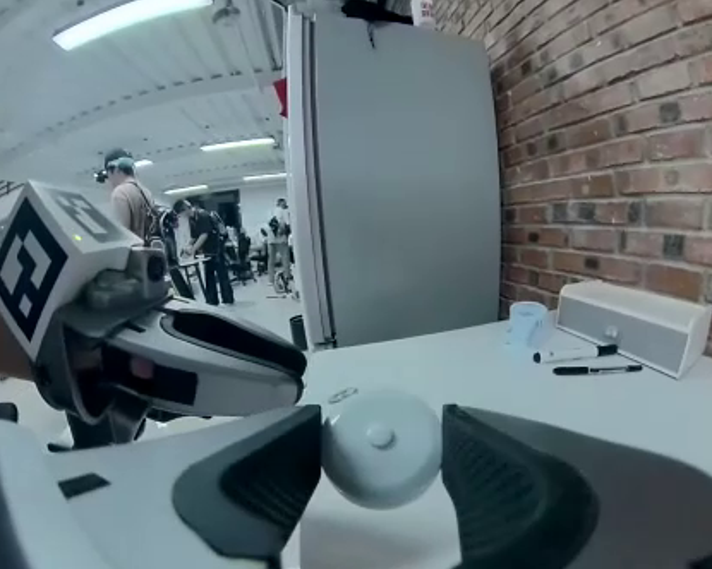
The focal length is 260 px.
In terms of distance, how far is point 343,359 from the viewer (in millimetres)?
420

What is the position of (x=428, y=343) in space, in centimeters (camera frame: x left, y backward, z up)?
(-12.6, -44.0, -10.5)

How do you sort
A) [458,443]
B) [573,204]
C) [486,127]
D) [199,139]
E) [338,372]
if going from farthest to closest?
[199,139]
[486,127]
[573,204]
[338,372]
[458,443]

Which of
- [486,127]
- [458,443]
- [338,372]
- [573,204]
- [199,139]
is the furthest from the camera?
[199,139]

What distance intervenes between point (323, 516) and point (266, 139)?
15.032 feet

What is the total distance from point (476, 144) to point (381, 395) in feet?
2.32

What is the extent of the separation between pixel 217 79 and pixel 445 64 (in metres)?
3.13

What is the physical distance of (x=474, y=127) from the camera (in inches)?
22.90

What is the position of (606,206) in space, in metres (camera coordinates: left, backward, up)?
(-0.509, -0.381, 0.161)

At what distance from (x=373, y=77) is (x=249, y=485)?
0.72 meters

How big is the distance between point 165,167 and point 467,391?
205.57 inches

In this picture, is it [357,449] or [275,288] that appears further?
[275,288]

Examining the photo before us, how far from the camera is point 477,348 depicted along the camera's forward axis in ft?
1.29

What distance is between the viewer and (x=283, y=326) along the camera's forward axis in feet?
8.79

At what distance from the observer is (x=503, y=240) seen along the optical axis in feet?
2.41

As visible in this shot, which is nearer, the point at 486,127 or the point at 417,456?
the point at 417,456

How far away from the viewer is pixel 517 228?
66.5cm

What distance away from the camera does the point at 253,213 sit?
4076 millimetres

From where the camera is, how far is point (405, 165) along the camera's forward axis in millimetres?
577

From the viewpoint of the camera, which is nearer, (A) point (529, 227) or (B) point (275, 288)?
(A) point (529, 227)

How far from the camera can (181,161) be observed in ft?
12.11

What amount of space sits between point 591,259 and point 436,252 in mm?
366

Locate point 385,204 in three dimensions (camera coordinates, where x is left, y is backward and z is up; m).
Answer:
(-0.067, -0.589, 0.188)
